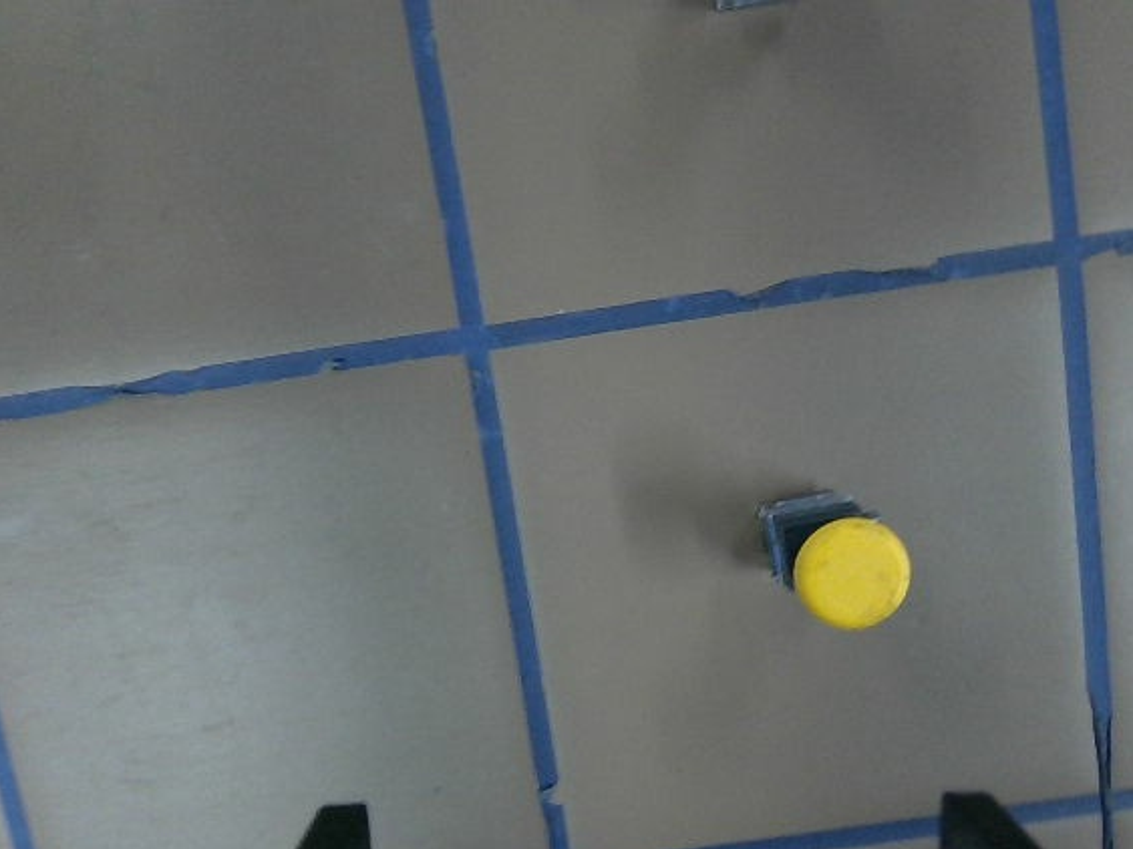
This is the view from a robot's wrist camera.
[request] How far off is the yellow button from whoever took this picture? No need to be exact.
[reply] 31 centimeters from the camera.
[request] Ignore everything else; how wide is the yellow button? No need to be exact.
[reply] Something like 4 centimeters.
